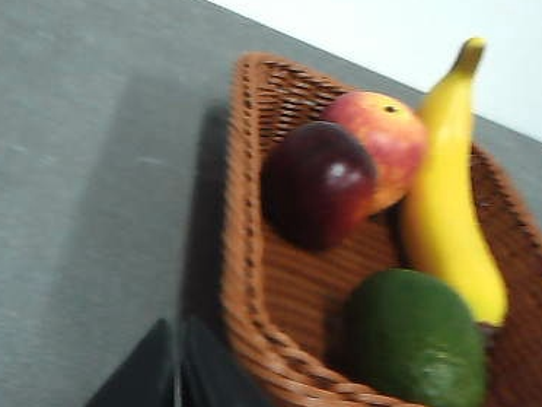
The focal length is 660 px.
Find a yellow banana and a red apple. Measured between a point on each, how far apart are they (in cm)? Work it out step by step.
Yellow banana: at (448, 200), depth ≈ 39.2 cm
Red apple: at (382, 140), depth ≈ 38.5 cm
Difference across the image ≈ 5.3 cm
Depth difference = 39.2 - 38.5 = 0.7 cm
Total distance = √(difference across the image² + depth difference²) = √(5.3² + 0.7²) = 5.3 cm
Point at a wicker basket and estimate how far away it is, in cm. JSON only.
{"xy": [270, 355], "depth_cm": 21.8}
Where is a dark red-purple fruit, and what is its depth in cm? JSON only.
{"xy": [316, 183], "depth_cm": 34.4}
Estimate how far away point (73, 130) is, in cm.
39.7
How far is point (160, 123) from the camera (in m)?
0.45
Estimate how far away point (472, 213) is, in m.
0.39
